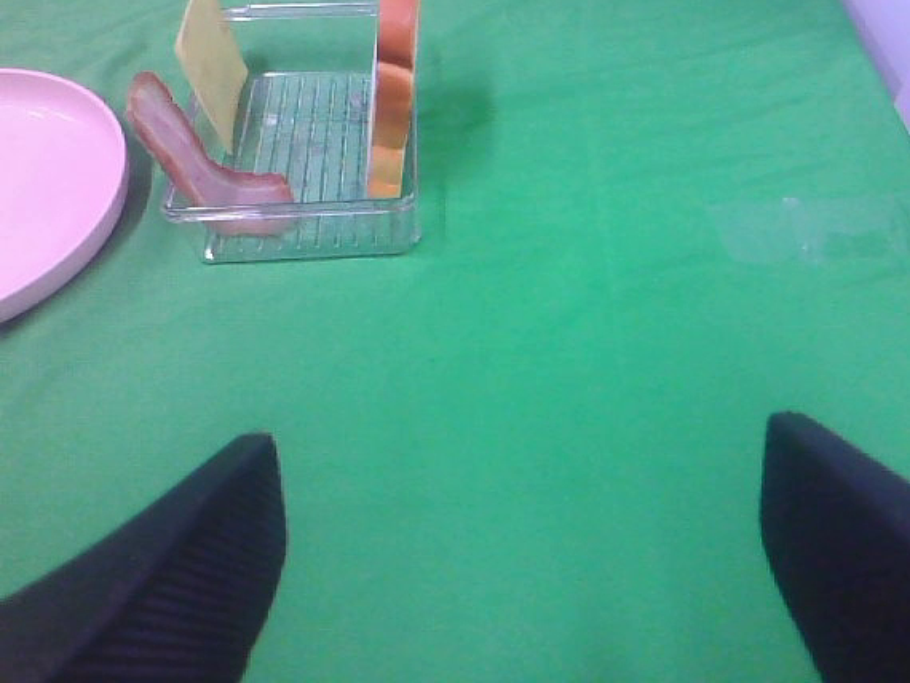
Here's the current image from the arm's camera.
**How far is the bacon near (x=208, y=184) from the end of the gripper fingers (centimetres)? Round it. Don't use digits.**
thirty-seven centimetres

